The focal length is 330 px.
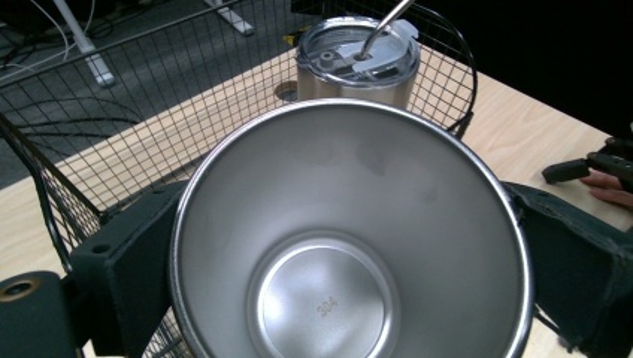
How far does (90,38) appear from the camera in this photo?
1.686 meters

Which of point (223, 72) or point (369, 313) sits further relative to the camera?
point (223, 72)

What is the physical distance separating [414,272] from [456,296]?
0.016 m

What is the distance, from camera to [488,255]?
3.26 inches

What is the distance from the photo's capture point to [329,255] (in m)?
0.115

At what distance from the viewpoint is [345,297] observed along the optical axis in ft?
0.355

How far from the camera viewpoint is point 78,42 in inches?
61.29

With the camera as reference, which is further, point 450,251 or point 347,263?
point 347,263

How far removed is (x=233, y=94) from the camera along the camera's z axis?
466mm

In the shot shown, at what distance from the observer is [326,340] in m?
0.103

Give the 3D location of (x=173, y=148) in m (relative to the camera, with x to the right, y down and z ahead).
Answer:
(-0.177, -0.038, 0.401)

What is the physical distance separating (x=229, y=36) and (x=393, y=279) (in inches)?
74.31

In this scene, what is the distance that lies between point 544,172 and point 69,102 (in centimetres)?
170.9

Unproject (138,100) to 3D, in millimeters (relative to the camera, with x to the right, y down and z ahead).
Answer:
(-760, -335, 1371)

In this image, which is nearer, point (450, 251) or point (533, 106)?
point (450, 251)

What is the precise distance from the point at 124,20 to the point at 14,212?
6.216ft

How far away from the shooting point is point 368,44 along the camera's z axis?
0.223m

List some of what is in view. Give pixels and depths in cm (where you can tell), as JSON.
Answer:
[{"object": "cup", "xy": [351, 246], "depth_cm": 11.6}, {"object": "basket", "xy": [96, 134]}, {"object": "lidded steel tumbler", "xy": [356, 67], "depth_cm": 21.9}]
